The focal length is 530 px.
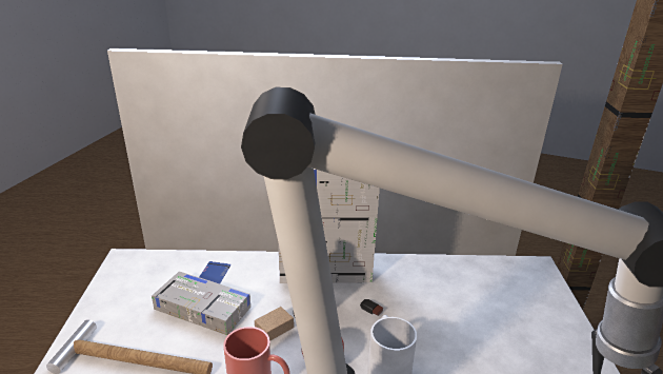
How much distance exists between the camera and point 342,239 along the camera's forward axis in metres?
1.10

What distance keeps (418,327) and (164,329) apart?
1.640 feet

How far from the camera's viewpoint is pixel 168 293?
41.90 inches

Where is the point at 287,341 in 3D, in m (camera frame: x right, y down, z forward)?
(-0.084, 0.297, 1.004)

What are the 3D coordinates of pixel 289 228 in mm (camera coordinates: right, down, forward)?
(-45, 44, 570)

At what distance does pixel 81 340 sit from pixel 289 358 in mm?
381

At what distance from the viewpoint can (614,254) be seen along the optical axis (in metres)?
0.60

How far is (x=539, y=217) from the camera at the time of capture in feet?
1.85

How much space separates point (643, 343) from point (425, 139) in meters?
0.79

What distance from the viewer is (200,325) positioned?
103.5cm

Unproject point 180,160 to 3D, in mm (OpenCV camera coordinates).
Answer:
(-394, -68, 1389)

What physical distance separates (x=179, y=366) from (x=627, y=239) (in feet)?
2.41

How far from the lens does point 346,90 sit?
1294mm

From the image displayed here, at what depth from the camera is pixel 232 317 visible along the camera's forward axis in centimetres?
101.9

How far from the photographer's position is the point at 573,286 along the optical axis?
2.06 metres

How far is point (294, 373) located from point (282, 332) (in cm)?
10.0

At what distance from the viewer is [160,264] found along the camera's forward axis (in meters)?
1.21
